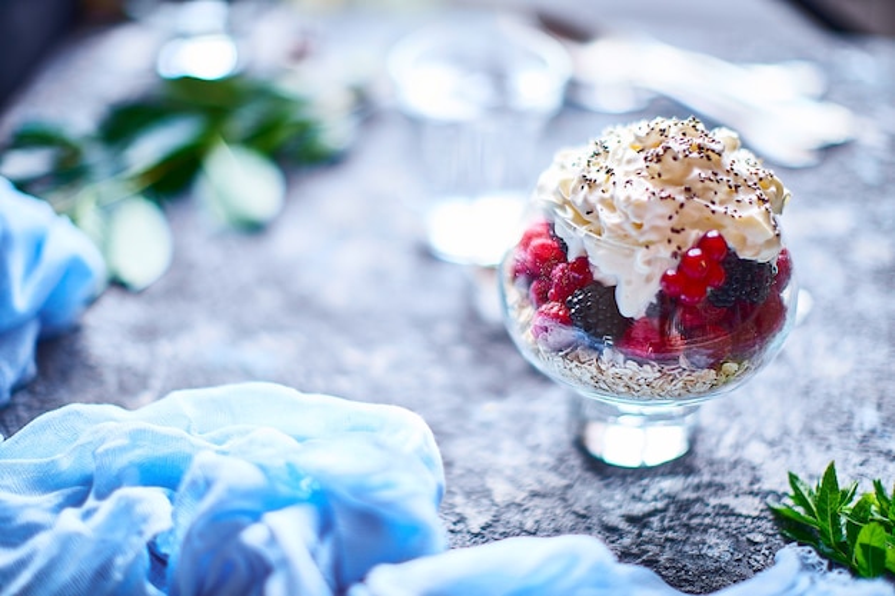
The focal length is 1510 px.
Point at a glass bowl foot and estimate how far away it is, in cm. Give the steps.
Location: (634, 432)
Opposite edges: (578, 429), (691, 435)
Span in the image = √((691 − 578)² + (435 − 429)²) = 113 px
Physical span ≈ 4.3 cm
Depth = focal length × physical span ÷ span in the image = 1510 × 4.3 ÷ 113 = 57.5 cm
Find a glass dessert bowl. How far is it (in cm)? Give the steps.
Location: (649, 282)
Opposite edges: (609, 462), (689, 119)
Span in the image = √((689 − 609)² + (462 − 119)²) = 352 px
Physical span ≈ 12.1 cm
Depth = focal length × physical span ÷ span in the image = 1510 × 12.1 ÷ 352 = 51.9 cm
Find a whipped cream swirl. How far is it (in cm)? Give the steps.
Location: (661, 200)
Opposite edges: (538, 200), (787, 192)
Span in the image = √((787 − 538)² + (200 − 192)²) = 249 px
Physical span ≈ 8.6 cm
Depth = focal length × physical span ÷ span in the image = 1510 × 8.6 ÷ 249 = 52.2 cm
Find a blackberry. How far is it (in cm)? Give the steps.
Location: (596, 312)
Opposite edges: (575, 292), (622, 333)
Span in the image = √((622 − 575)² + (333 − 292)²) = 62 px
Physical span ≈ 2.1 cm
Depth = focal length × physical span ÷ span in the image = 1510 × 2.1 ÷ 62 = 51.1 cm
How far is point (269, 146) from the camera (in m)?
0.782
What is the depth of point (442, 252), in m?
0.726
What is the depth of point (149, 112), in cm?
78.4
